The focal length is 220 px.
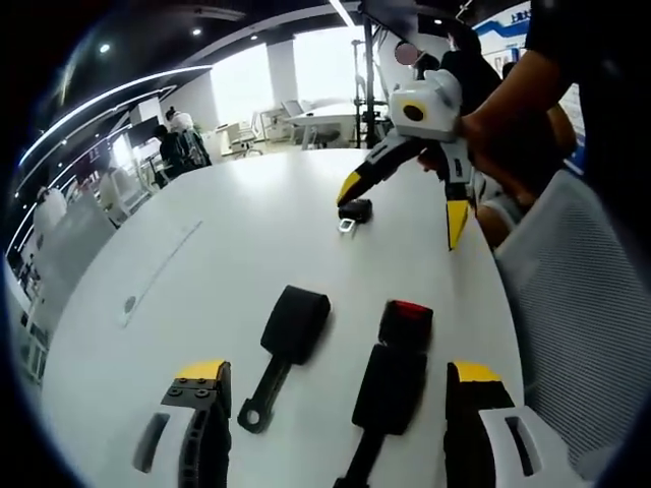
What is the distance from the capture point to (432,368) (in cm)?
17.8

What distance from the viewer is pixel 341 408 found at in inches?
6.37

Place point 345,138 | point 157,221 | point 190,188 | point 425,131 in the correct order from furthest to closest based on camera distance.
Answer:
point 345,138, point 190,188, point 157,221, point 425,131

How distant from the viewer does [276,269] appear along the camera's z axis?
290mm

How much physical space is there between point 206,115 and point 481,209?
5.544 meters

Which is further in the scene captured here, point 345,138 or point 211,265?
point 345,138

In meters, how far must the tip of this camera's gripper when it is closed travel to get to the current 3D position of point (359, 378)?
0.086

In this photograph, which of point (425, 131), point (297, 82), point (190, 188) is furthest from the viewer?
point (297, 82)

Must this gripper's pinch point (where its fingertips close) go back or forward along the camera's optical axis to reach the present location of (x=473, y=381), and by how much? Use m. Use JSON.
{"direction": "back", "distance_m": 0.045}

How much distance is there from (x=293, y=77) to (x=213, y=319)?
4.653 m

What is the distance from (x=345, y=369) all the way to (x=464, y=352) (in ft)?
0.412

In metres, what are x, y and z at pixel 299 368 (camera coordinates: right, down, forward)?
(-0.037, 0.107, 0.193)

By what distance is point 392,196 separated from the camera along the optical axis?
0.405 metres

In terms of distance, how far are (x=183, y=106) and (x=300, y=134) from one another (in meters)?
4.242

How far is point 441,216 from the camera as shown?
34.9cm

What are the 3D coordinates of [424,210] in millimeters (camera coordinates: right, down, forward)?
(158, -89, 363)

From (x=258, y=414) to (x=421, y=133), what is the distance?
339 mm

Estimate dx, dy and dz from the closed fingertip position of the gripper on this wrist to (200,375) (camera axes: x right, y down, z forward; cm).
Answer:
(-6.6, -0.5, -4.1)

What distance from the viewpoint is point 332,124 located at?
7.139 feet

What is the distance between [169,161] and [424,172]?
312.3 cm

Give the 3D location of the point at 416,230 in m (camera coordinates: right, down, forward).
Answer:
(0.126, -0.047, 0.326)

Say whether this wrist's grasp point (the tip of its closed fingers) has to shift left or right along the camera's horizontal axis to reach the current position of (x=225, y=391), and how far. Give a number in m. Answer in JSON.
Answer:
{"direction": "left", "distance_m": 0.055}

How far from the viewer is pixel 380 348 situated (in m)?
0.172

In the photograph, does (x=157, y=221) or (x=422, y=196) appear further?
(x=157, y=221)

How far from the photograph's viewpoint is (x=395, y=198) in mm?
399

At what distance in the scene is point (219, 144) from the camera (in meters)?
3.227

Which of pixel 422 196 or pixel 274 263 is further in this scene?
pixel 422 196
